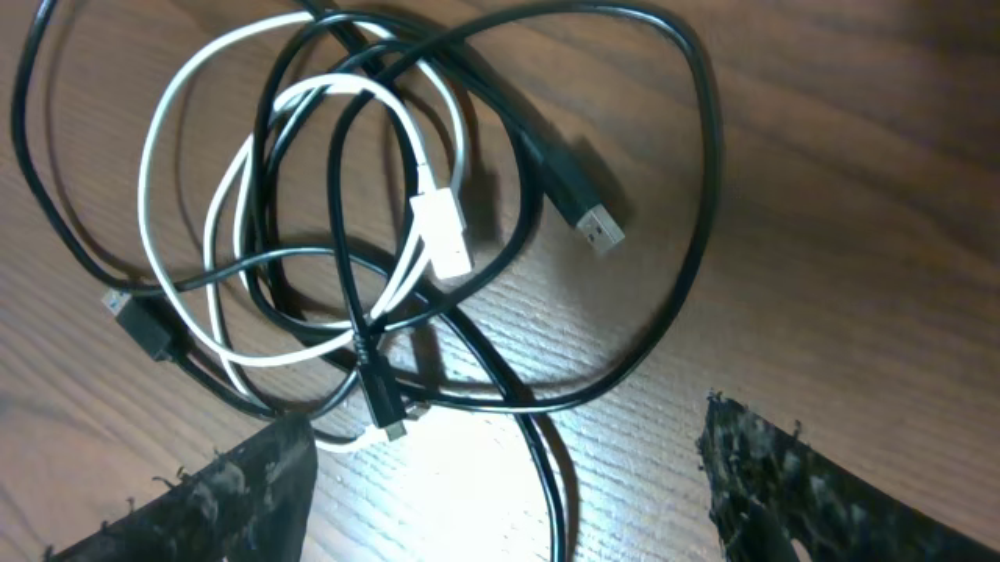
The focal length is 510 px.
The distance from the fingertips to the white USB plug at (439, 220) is 8.3 cm.
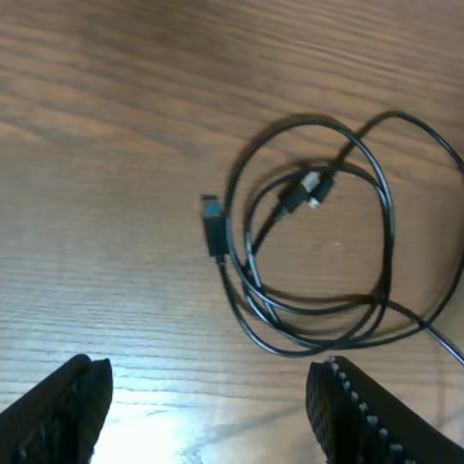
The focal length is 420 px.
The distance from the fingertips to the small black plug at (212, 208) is 20.9 cm.
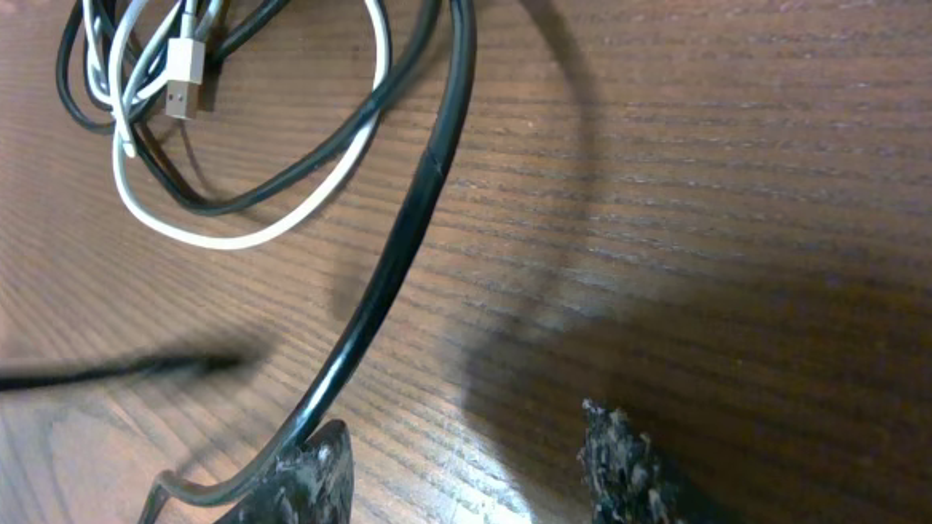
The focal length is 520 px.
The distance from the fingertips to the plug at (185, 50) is 16.7 cm.
